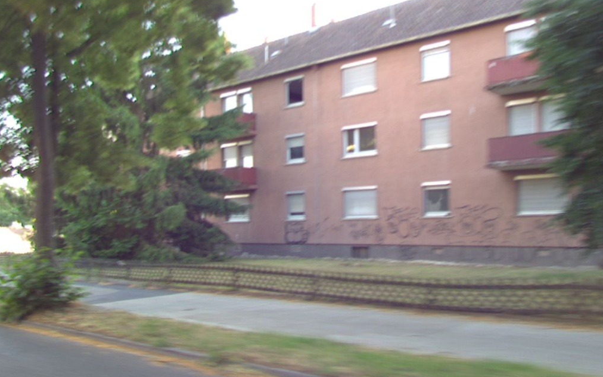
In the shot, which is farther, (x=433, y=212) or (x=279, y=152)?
(x=279, y=152)

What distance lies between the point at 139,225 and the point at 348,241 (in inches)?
367

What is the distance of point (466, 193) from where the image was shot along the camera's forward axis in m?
23.3

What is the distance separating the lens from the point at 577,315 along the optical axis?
8555mm

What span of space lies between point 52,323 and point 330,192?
61.2 ft

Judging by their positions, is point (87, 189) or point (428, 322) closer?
point (428, 322)

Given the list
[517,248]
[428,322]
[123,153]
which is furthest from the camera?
[517,248]

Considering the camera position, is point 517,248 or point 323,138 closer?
point 517,248

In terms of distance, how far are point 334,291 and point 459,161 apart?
483 inches

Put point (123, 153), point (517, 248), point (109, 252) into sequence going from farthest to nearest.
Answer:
1. point (109, 252)
2. point (517, 248)
3. point (123, 153)

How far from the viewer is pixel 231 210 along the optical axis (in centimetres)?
2505

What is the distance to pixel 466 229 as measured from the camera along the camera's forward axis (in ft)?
76.1

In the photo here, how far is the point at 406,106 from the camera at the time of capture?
25366 millimetres

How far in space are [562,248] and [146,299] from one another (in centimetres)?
1485

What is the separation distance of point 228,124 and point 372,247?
8.22 meters

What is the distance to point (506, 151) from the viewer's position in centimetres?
2124

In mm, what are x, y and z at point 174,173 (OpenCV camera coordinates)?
(-5381, -619, 25467)

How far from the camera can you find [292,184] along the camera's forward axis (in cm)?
2947

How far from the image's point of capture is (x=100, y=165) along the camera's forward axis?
1268 cm

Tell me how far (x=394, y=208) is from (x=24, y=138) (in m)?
16.3

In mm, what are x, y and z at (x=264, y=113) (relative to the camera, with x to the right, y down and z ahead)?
(-1870, -3761, 30935)

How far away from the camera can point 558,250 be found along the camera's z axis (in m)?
21.0

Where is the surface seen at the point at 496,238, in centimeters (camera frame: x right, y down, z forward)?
(741, 186, 2241)
